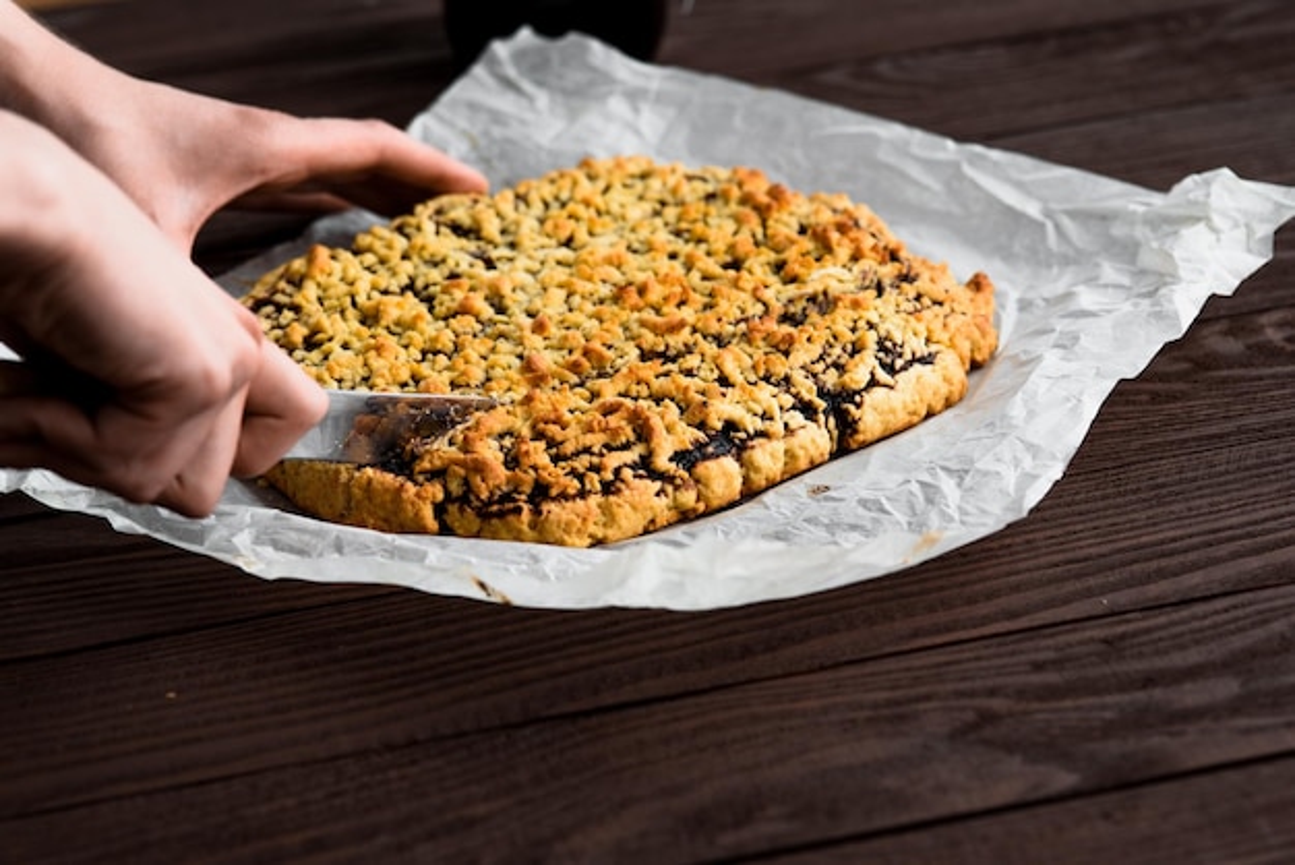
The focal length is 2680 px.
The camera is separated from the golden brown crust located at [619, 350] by 0.96 m.
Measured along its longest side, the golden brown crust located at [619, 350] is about 0.26 m.
